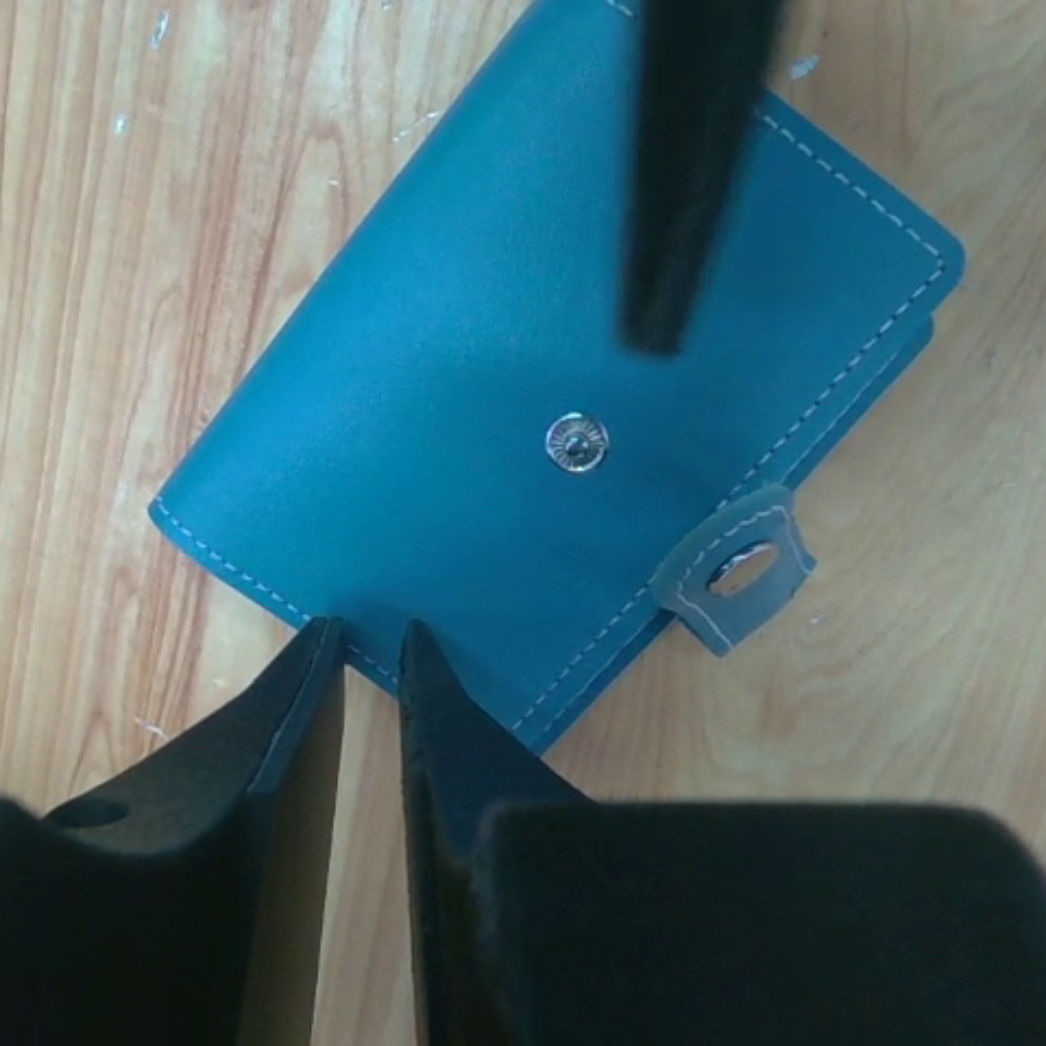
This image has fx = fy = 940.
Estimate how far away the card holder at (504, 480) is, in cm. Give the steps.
Actual size ≈ 8.1 cm
Opposite edges: (358, 231), (808, 572)
Size in the image = √((808 − 358)² + (572 − 231)²) = 565 px
Distance = focal length × actual size / size in the image = 940 × 8.1 / 565 = 13.5 cm
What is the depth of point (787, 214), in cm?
12.4
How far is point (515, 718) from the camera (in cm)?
14.6
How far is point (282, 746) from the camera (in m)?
0.09
